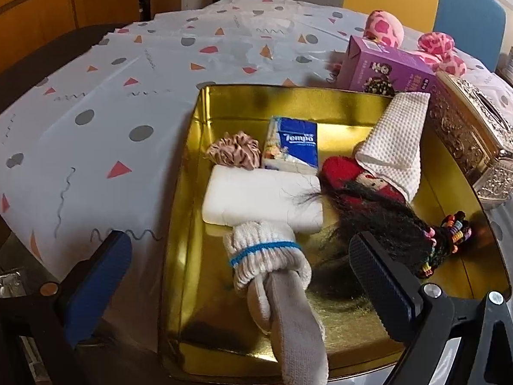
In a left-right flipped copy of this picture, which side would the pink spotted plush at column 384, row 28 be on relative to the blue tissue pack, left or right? Left
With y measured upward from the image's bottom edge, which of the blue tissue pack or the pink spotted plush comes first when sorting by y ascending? The blue tissue pack
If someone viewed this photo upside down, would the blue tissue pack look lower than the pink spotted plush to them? No
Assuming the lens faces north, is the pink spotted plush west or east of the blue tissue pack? East
